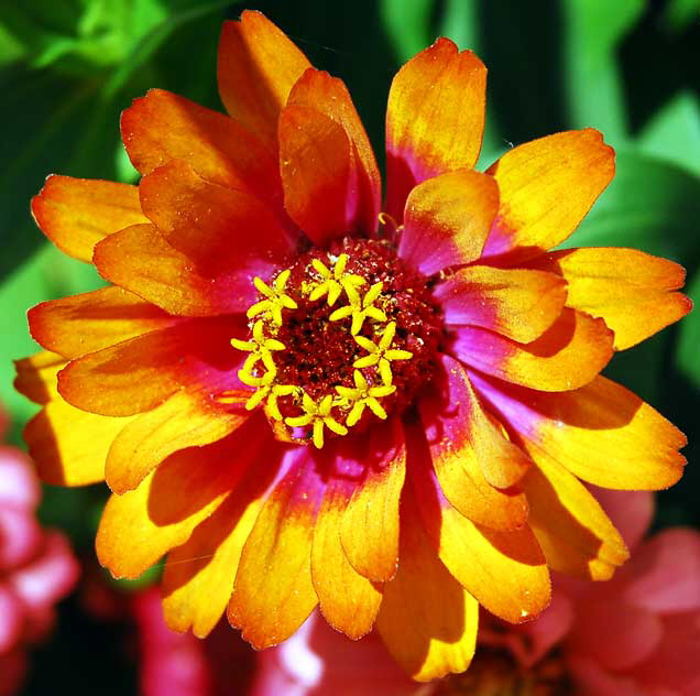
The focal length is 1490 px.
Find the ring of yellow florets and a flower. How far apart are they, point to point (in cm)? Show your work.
Ring of yellow florets: pixel (363, 366), depth ~ 13.9 cm
Flower: pixel (347, 359), depth ~ 14.2 cm
Offset in the image plane ~ 0.2 cm
Depth offset = 14.2 - 13.9 = 0.3 cm
Straight-line distance = sqrt(offset in the image plane**2 + depth offset**2) = sqrt(0.2**2 + 0.3**2) = 0.4 cm
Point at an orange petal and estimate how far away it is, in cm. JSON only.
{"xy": [593, 433], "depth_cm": 13.4}
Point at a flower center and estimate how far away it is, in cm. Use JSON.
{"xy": [339, 339], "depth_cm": 14.2}
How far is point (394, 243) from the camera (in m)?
0.147
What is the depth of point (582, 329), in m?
0.128
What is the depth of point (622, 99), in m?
0.187
